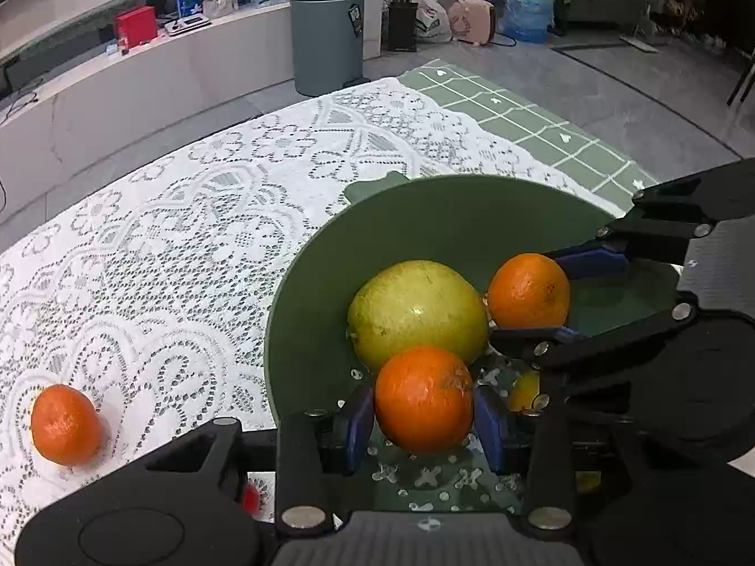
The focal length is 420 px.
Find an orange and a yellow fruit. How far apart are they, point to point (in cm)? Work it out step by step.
Orange: at (424, 388), depth ≈ 14.2 cm
Yellow fruit: at (415, 302), depth ≈ 18.9 cm
Gap in the image plane ≈ 2.9 cm
Depth gap = 18.9 - 14.2 = 4.7 cm
Distance = √(gap in the image plane² + depth gap²) = √(2.9² + 4.7²) = 5.5 cm
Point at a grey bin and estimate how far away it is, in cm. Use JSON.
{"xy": [328, 8], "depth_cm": 105.0}
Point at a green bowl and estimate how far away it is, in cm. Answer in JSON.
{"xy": [468, 224], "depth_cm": 23.0}
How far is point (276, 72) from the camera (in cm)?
130.4
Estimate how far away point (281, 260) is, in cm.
27.8
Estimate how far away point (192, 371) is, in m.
0.219
